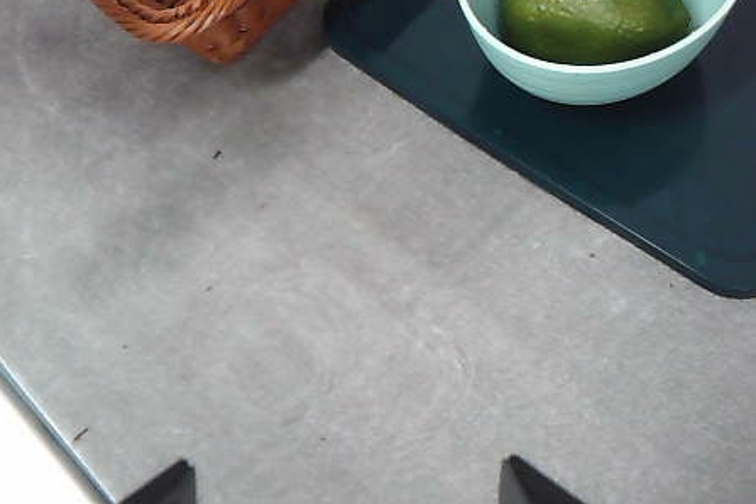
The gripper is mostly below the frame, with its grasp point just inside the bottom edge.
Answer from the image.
In the photo, the dark olive-green avocado at <592, 4> is found to the right of the gripper.
Aligning the TCP with the teal bowl at <602, 80> requires a shift to the right.
From the viewpoint of this photo, the teal bowl at <602, 80> is 12.2 in away.
In the pointing direction, the distance still to close between the jaws and the dark olive-green avocado at <592, 4> is 9.6 in.
Seen from the wrist camera, the dark olive-green avocado at <592, 4> sits off the gripper axis vertically, at 2.8 in up.
